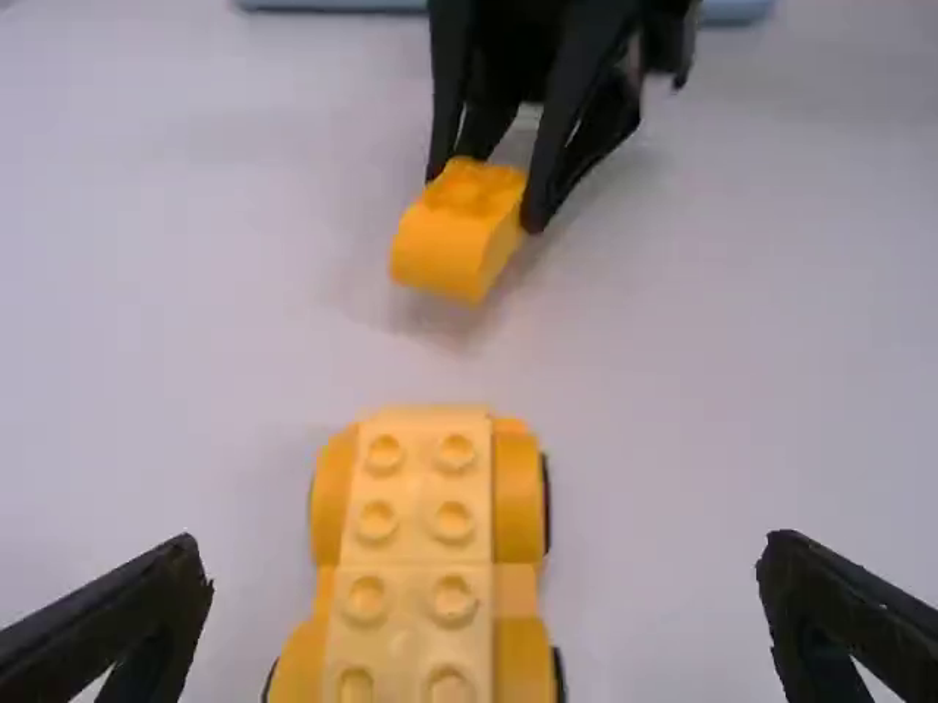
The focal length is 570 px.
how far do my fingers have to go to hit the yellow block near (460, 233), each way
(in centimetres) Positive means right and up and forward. [-0.7, 2.9, 10.6]
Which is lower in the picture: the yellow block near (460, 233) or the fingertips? the fingertips
